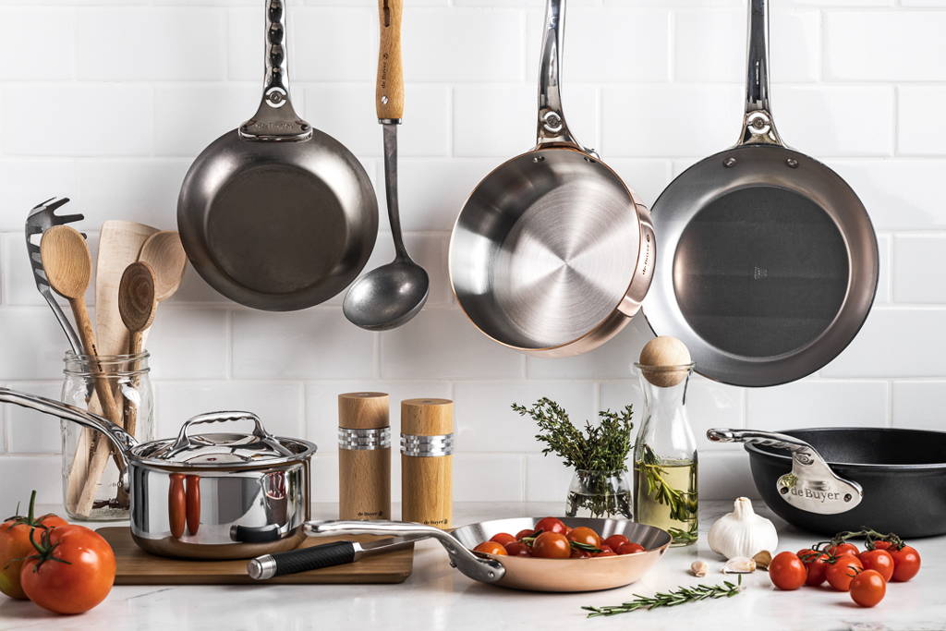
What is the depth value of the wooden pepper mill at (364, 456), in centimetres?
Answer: Roughly 156.6 cm from the viewpoint.
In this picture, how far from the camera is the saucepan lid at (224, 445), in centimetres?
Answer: Looks like 145.4 cm.
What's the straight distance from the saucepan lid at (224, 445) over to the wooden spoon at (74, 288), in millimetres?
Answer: My estimate is 295 mm.
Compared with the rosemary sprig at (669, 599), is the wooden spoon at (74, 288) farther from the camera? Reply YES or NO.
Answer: YES
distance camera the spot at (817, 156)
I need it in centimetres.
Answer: Close to 172.4 cm.
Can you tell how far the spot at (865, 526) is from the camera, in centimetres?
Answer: Depth: 150.5 cm.
